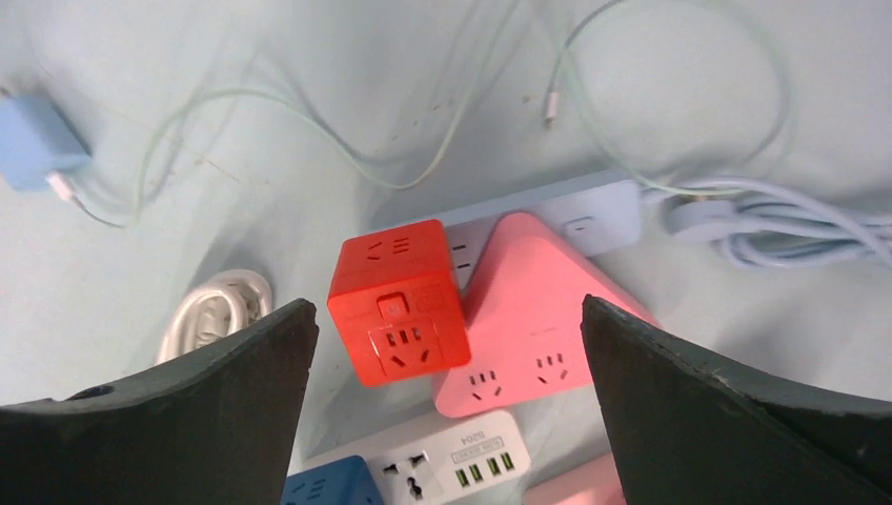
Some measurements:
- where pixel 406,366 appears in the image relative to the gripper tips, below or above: Below
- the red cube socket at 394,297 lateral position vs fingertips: 2.4 centimetres left
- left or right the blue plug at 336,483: Left
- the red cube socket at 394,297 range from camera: 20.7 centimetres
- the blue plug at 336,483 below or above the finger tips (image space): Below
